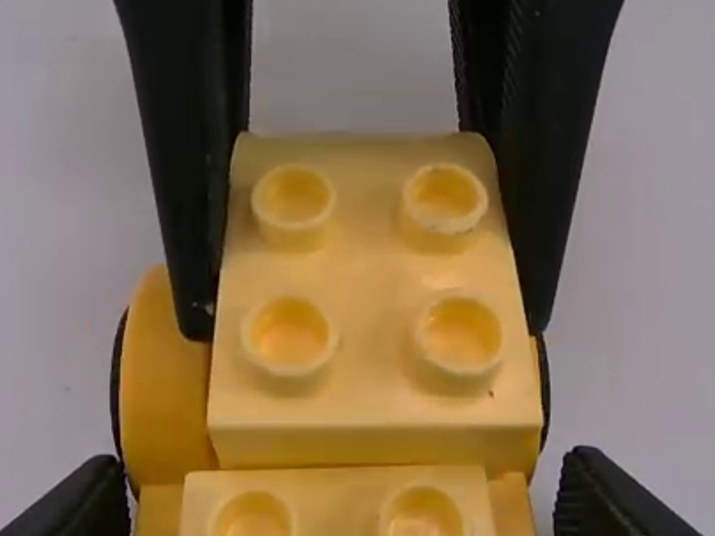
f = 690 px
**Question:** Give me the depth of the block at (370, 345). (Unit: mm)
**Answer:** 70 mm.

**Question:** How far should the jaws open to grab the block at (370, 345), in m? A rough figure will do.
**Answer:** 0.03 m.

